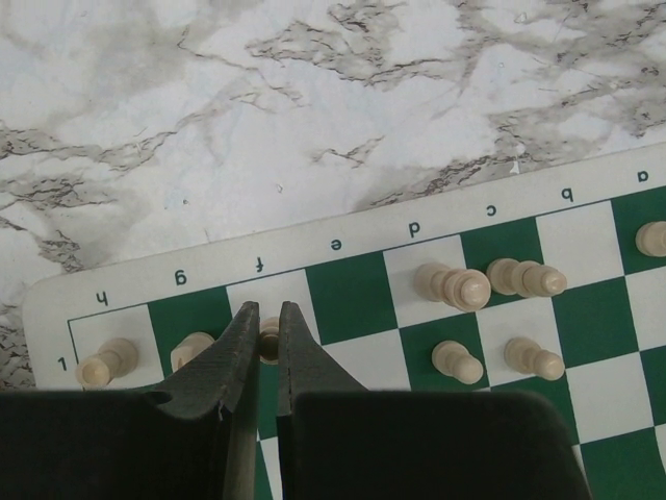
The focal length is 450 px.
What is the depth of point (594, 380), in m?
0.21
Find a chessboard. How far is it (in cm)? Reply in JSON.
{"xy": [634, 327], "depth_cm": 21.3}
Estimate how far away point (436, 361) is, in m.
0.21
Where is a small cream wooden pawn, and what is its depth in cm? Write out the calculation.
Pixel: (530, 359)
Edges: (506, 346), (562, 374)
Apparent span = sqrt((562 - 506)^2 + (374 - 346)^2) = 63 px
Real span: about 2.7 cm
Depth = focal length * real span / apparent span = 450 * 2.7 / 63 = 19.3 cm
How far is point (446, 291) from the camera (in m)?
0.17
